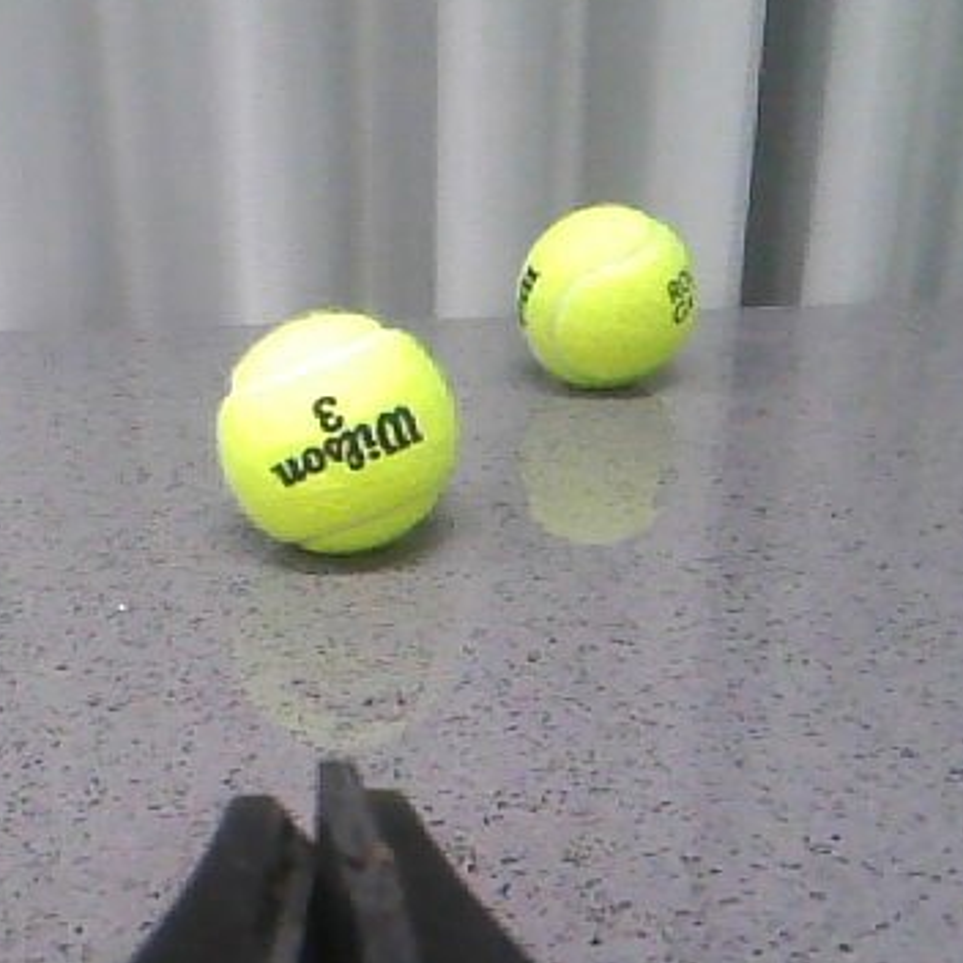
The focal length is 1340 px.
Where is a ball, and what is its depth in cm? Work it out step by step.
Pixel: (340, 417)
Opposite edges: (300, 547), (375, 321)
Size in pixels = sqrt((375 - 300)^2 + (547 - 321)^2) = 238 px
Real size ≈ 6.5 cm
Depth = focal length * real size / size in pixels = 1340 * 6.5 / 238 = 36.6 cm
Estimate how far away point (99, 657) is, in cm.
33.5
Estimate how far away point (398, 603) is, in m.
0.357
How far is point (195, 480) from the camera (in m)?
0.453
